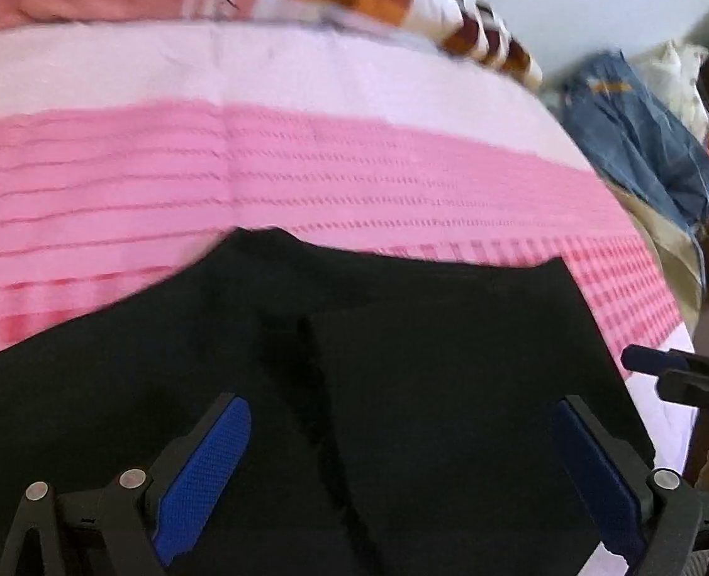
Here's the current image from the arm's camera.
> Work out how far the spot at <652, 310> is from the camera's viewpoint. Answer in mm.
404 millimeters
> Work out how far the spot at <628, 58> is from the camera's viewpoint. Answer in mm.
742 millimeters
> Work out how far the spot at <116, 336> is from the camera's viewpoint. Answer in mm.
137 millimeters
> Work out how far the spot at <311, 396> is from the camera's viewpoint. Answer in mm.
159 millimeters
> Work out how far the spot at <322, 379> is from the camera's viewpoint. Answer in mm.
162 millimeters
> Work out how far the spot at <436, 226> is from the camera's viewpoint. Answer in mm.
282 millimeters
